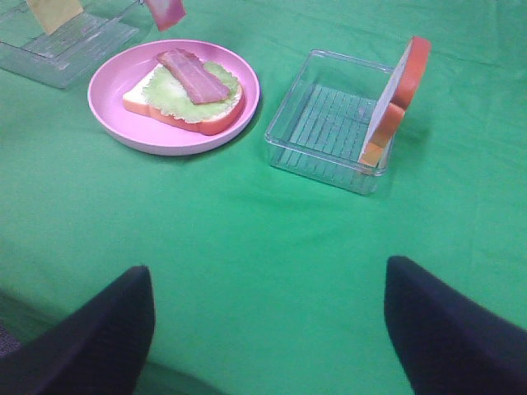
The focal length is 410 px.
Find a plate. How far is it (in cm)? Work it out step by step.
Pixel: (143, 133)
Endpoints: (88, 97), (258, 97)
Size in pixels = 258 - 88 = 170 px
Actual size ≈ 20.2 cm
Depth = focal length * actual size / size in pixels = 410 * 20.2 / 170 = 48.7 cm
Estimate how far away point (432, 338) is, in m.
0.093
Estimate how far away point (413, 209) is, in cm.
44.2
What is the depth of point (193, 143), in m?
0.457
